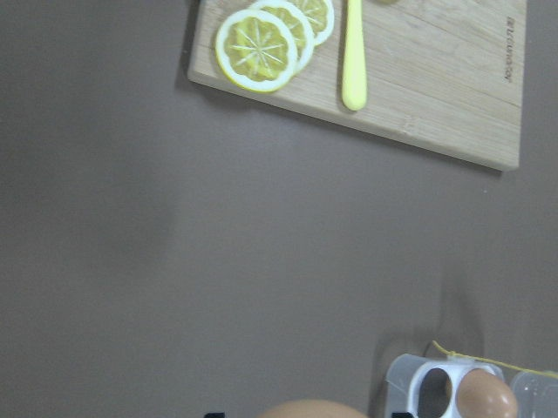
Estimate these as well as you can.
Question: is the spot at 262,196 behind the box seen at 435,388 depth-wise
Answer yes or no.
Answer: no

